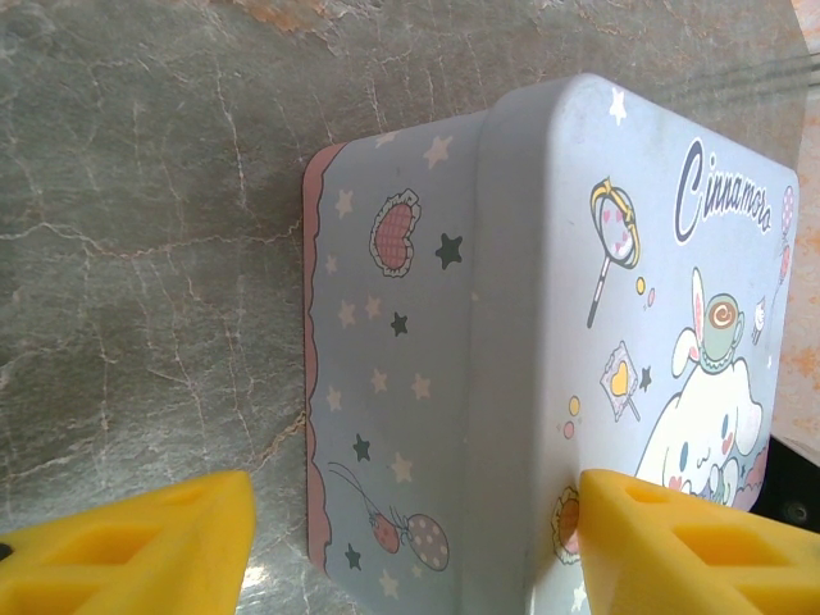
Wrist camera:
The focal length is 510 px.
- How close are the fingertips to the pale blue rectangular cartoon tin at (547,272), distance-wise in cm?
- 4.9 cm
